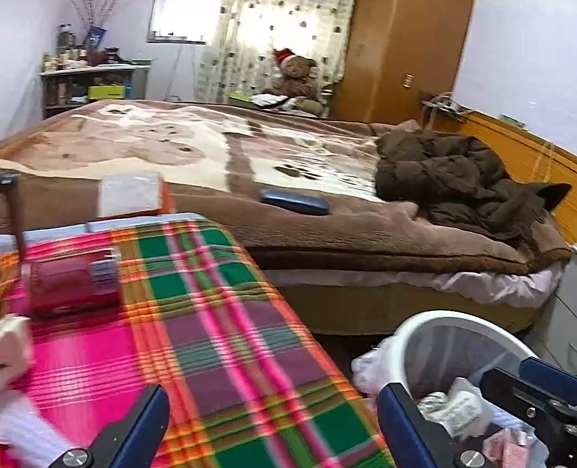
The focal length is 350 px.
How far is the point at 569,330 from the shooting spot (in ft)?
2.28

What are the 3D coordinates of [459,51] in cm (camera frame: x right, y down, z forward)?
(109.5, -124.0, 183.2)

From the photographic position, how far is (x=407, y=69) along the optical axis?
1855mm

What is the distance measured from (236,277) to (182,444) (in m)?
0.19

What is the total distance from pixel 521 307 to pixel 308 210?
63.1 cm

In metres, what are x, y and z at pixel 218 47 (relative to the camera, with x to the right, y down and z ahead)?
(-0.481, -1.406, 2.269)

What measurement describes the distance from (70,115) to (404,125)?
1516mm

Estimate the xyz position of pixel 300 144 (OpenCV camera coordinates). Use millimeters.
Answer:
(47, -348, 1302)

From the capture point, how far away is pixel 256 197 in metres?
0.72

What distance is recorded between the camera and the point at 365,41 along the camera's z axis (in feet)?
6.72

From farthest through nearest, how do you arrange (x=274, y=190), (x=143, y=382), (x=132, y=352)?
(x=274, y=190)
(x=132, y=352)
(x=143, y=382)

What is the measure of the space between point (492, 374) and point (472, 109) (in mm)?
1983

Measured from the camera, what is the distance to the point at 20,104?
1561mm

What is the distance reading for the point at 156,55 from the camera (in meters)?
2.25

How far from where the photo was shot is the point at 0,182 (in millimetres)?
228

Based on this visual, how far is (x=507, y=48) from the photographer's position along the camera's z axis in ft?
4.72

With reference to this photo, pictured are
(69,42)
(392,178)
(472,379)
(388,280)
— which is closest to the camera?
(472,379)

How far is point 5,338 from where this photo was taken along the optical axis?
16.3 cm

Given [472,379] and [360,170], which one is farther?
[360,170]

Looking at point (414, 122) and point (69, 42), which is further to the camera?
point (69, 42)

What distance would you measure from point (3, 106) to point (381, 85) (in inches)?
86.06

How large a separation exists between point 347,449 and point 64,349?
0.23 meters

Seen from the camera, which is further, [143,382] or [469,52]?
[469,52]
